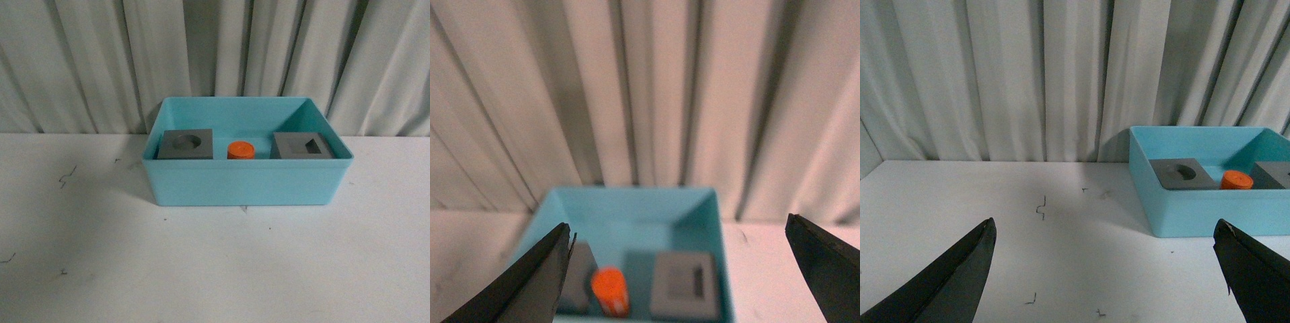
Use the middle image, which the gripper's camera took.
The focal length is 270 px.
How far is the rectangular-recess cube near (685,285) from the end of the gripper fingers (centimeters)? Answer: approximately 29.2 cm
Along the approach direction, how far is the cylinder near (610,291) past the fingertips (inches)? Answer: approximately 5.6 in
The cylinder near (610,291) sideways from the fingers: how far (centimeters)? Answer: left 5.3 cm
